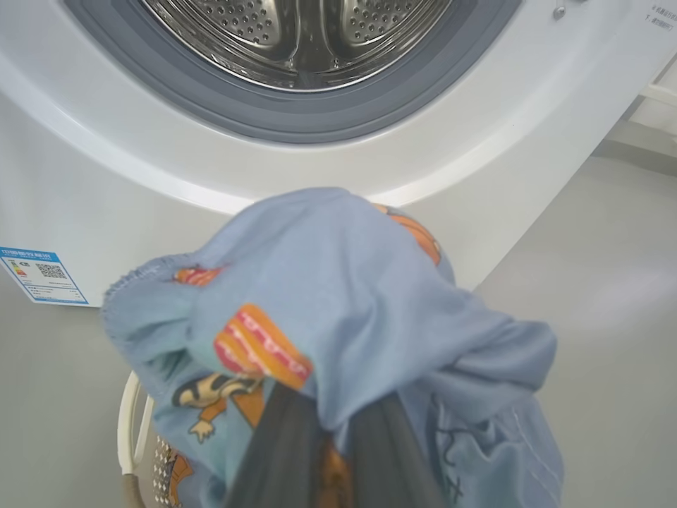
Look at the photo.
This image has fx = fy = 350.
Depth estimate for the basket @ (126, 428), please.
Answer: 25.4 centimetres
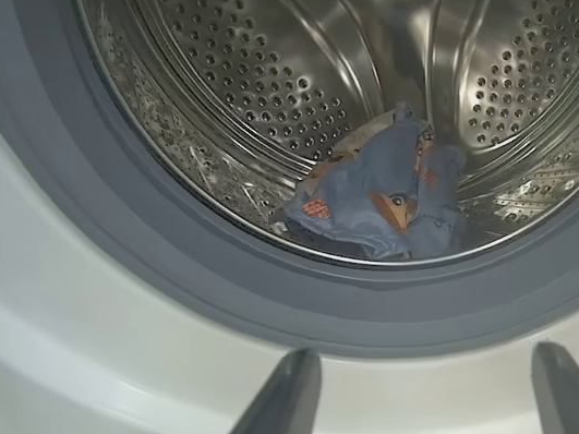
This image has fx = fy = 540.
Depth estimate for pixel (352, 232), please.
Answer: 38.5 centimetres
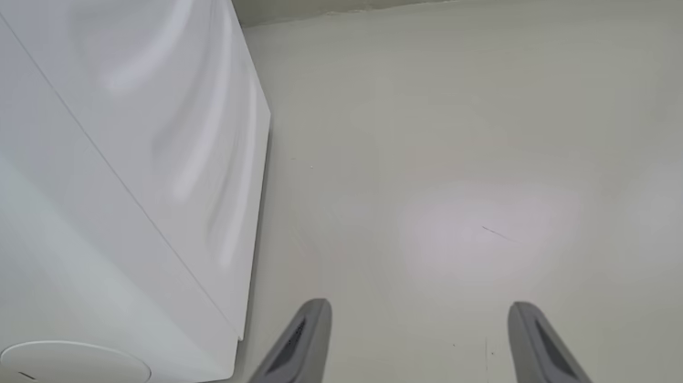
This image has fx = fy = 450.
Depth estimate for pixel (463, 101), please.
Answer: 63.8 centimetres
